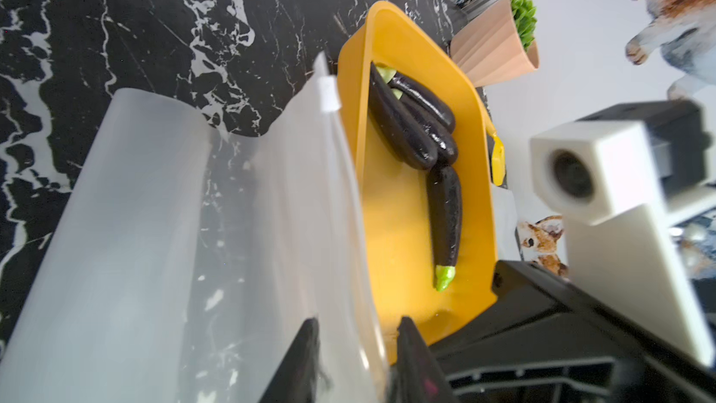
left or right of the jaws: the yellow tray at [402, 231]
Going by the photo, right.
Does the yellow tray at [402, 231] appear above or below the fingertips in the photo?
In the photo, the yellow tray at [402, 231] is above the fingertips.
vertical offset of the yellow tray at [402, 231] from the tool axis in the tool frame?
The up/down move of the end effector in its own frame that lines it up with the yellow tray at [402, 231] is 137 mm down.
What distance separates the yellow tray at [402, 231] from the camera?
The camera is 356 mm from the yellow tray at [402, 231].
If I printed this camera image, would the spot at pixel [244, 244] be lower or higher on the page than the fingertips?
The spot at pixel [244, 244] is higher in the camera image.
